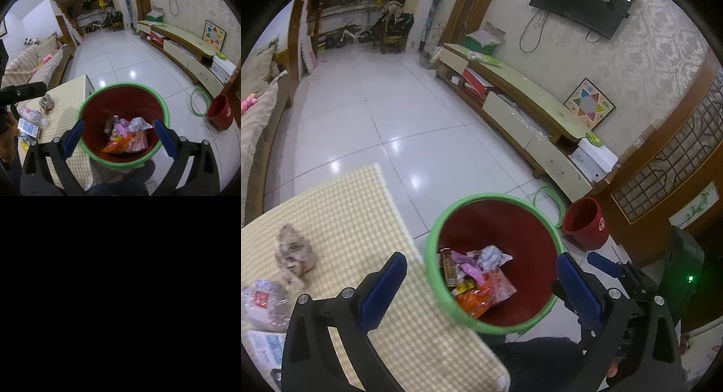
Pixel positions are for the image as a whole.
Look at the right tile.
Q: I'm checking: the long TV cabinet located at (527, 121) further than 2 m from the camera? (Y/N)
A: N.
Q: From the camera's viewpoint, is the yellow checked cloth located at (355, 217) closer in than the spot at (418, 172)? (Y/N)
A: Y.
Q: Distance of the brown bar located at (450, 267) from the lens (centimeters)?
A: Looks like 35.9 cm.
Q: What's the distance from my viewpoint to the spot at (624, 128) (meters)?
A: That's 0.893 m.
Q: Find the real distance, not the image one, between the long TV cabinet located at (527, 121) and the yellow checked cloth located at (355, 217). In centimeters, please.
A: My estimate is 107.6 cm.
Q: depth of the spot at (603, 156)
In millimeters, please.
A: The depth is 863 mm.
